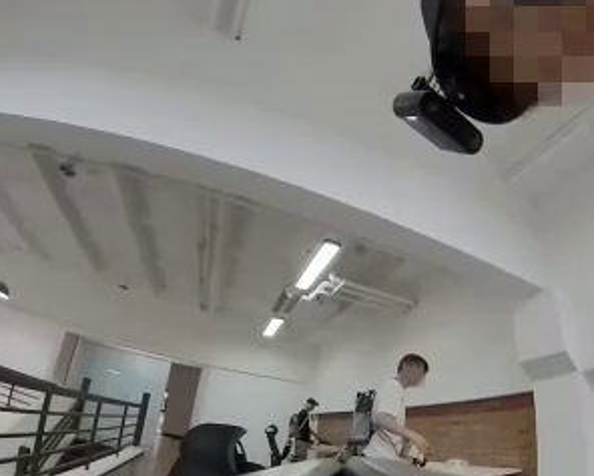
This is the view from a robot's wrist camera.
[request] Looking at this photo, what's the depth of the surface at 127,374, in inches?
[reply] about 199.1 in
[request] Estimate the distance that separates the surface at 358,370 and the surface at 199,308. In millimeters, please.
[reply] about 3248 mm
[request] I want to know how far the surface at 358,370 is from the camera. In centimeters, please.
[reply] about 416.7 cm
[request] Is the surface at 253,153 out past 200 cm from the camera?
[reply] no
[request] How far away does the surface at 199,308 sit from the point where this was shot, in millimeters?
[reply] about 5638 mm
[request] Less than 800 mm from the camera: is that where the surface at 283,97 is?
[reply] no
